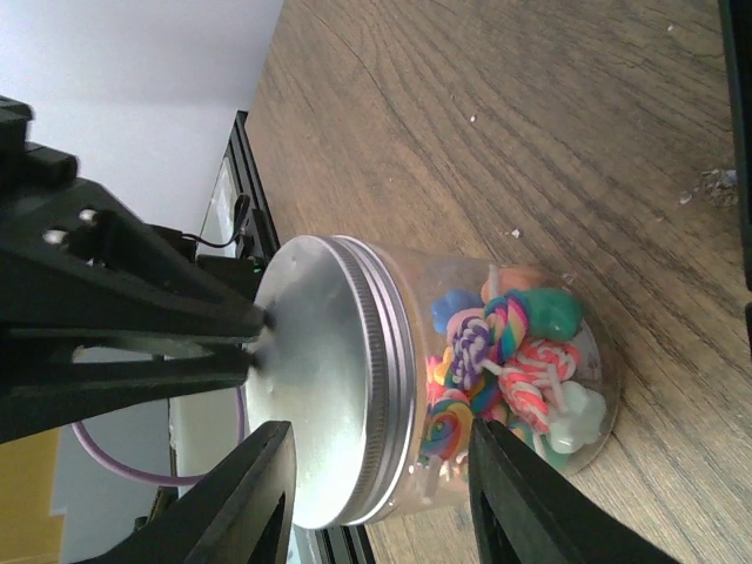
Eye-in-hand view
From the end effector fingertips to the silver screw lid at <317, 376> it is three centimetres.
